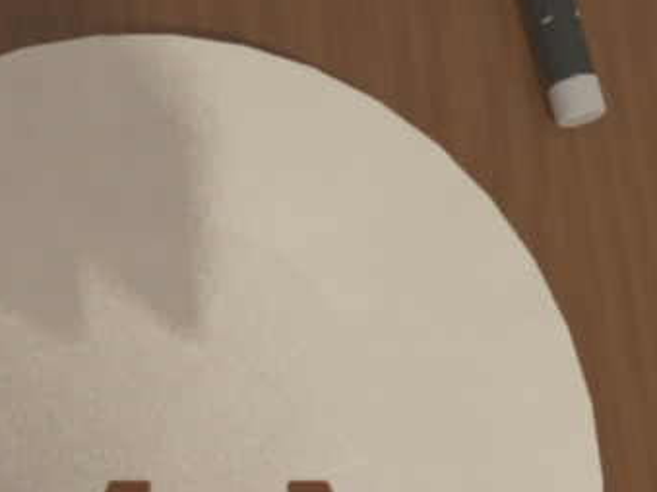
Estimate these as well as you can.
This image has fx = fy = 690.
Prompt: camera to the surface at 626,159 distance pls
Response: 23.9 cm

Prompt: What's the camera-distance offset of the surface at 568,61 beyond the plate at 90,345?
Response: 4.1 cm

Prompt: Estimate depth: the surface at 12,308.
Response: 18.3 cm

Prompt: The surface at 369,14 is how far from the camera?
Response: 23.1 cm

